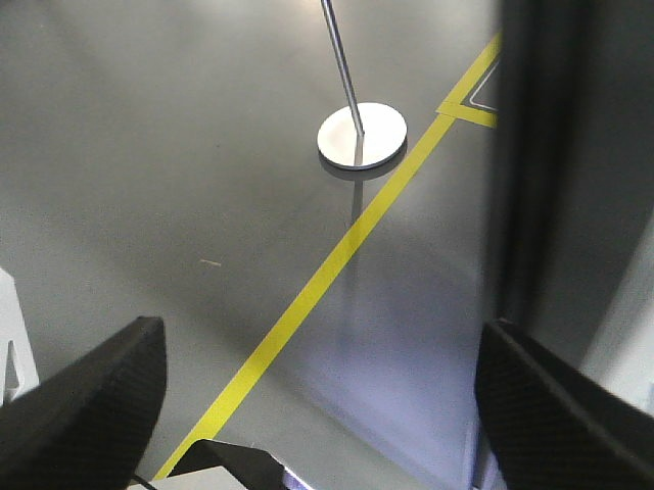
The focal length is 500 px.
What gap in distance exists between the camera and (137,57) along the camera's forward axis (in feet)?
6.81

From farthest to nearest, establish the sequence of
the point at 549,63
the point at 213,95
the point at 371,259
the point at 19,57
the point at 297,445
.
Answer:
the point at 19,57
the point at 213,95
the point at 371,259
the point at 297,445
the point at 549,63

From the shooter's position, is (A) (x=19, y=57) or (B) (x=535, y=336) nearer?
(B) (x=535, y=336)

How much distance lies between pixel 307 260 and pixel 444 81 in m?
0.79

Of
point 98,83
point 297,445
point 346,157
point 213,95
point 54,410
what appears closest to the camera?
point 54,410

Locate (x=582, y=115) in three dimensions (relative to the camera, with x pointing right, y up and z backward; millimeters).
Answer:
(78, 34, -156)

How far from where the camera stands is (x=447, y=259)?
4.065ft

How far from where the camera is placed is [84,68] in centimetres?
208.9

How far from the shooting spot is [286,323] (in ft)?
3.94

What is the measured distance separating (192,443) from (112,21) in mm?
1969

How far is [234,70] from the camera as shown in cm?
190.4

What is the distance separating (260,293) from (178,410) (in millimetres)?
324

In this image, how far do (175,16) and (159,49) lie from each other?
24.1cm

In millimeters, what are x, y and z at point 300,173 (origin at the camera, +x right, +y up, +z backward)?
(-78, 165, -1516)

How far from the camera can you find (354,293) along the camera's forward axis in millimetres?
1222

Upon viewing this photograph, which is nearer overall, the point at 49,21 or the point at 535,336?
the point at 535,336

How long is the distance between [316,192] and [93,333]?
27.24 inches

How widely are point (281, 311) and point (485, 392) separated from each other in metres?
1.11

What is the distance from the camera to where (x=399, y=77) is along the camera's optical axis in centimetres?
170.9

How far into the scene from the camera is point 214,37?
2074 mm

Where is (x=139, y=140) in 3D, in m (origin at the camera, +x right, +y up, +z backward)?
(-0.644, 0.302, -1.745)

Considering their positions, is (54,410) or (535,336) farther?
(535,336)

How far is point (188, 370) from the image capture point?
1.17m
